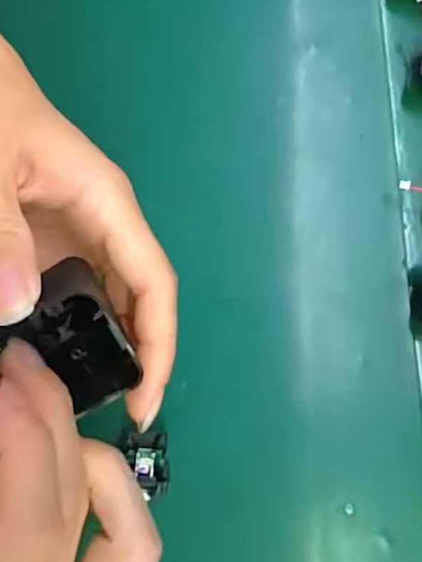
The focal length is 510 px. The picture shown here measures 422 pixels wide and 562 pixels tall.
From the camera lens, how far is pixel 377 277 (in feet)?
0.868

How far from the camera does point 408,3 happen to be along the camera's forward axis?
27.1cm

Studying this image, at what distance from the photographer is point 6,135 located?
0.165 metres

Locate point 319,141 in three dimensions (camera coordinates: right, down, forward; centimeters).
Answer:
(5.9, -7.9, 26.5)

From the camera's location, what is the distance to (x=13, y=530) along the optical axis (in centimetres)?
13.7

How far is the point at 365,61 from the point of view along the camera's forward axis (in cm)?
27.1

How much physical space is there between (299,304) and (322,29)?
0.522 ft

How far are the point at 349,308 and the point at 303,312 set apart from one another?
0.024m

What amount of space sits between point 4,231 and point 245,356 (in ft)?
0.483

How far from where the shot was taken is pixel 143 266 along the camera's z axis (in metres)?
0.178

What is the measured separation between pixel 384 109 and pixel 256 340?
0.471 ft

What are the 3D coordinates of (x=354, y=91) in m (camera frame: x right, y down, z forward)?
(0.081, -0.110, 0.268)

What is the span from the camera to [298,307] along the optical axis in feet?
0.875

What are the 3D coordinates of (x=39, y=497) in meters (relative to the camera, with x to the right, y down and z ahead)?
(-0.043, 0.051, 0.140)

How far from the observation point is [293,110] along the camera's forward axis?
26.6cm

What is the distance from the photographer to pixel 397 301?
0.264 meters
